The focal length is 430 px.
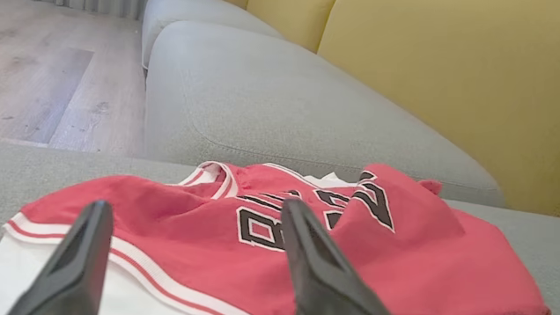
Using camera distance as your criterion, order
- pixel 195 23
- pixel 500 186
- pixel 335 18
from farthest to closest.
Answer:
pixel 335 18 > pixel 195 23 > pixel 500 186

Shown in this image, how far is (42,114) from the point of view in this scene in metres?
1.27

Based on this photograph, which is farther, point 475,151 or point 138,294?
point 475,151

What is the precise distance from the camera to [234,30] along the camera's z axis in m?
1.49

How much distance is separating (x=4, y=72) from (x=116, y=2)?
2.01m

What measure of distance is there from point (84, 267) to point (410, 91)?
113.5 cm

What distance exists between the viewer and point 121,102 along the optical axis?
5.188 feet

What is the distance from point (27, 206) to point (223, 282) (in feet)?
0.43

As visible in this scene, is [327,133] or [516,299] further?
[327,133]

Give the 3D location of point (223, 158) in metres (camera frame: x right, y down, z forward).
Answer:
(-0.080, 0.002, 0.607)

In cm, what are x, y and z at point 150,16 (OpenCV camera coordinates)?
(-59.9, -66.1, 195.9)

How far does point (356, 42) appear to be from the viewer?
1453 mm

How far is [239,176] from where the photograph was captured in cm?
41.1

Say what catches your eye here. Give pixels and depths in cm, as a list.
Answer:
- yellow backrest [510, 73]: 89.1 cm

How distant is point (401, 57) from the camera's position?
3.979ft

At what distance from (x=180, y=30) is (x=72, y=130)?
0.46 m

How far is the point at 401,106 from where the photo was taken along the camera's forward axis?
116.2 centimetres

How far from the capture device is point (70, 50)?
2.05m
